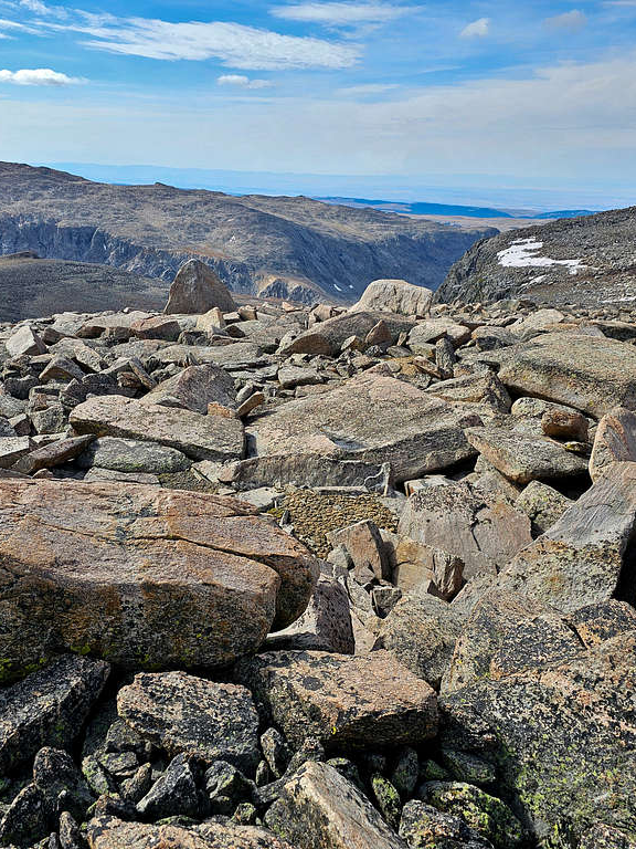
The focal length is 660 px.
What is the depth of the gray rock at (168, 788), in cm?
267.4
